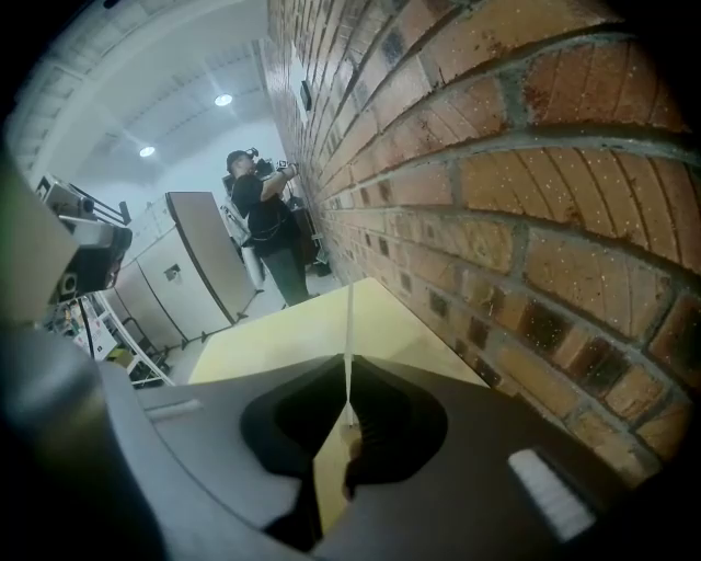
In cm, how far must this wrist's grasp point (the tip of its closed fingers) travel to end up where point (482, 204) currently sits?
17.4

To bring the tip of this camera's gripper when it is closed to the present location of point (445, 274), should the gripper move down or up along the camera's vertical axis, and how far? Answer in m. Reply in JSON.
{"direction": "up", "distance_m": 0.053}

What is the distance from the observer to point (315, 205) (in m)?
1.350

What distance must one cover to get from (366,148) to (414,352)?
38.4 centimetres

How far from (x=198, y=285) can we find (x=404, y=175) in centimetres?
232.4

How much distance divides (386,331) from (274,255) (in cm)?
115.7

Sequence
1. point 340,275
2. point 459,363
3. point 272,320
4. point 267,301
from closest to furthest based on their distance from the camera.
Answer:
point 459,363, point 272,320, point 340,275, point 267,301

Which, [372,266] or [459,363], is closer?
[459,363]

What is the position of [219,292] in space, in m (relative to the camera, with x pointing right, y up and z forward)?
(-1.673, -0.222, 1.781)

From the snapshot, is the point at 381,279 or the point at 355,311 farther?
the point at 381,279

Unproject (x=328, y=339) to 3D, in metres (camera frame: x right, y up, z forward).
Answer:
(-0.051, -0.144, 0.354)

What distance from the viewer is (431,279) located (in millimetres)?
248

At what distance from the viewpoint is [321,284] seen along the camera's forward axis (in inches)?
92.18

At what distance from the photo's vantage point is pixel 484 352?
0.564ft

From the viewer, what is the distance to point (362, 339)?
0.331m

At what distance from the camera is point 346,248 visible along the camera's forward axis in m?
0.812

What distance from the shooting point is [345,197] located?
0.512 m

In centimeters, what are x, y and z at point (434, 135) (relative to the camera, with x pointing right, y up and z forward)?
(8.7, 14.6, 13.2)

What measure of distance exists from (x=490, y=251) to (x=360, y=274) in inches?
23.17

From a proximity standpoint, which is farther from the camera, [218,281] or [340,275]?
[218,281]

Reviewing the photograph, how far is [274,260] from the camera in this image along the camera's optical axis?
1251 mm

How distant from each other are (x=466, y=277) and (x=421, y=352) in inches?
6.33

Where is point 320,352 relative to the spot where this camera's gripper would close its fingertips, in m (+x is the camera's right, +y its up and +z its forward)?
(-0.057, -0.109, 0.217)

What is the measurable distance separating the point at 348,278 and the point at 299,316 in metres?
0.685

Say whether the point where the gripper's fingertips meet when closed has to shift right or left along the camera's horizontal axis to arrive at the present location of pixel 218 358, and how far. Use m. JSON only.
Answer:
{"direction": "left", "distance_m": 0.357}

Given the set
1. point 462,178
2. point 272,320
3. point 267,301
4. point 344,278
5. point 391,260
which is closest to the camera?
point 462,178

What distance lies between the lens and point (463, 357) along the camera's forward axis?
0.719 feet
